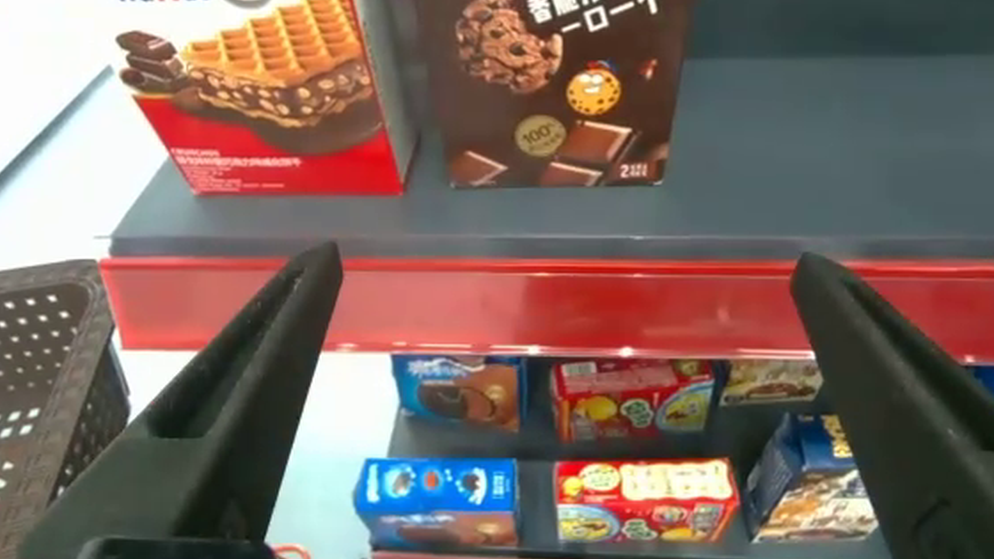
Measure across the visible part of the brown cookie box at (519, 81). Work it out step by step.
Physical size ≈ 8.5 cm
Edges: (426, 81), (678, 81)
Apparent size = 678 - 426 = 252 px
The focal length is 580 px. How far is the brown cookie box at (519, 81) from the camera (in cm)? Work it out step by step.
Depth = focal length × physical size / apparent size = 580 × 8.5 / 252 = 19.6 cm
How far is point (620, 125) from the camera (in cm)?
20.7
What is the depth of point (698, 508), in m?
0.45
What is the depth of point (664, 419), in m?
0.53
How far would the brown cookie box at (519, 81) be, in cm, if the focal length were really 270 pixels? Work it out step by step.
Depth = focal length × physical size / apparent size = 270 × 8.5 / 252 = 9.1 cm
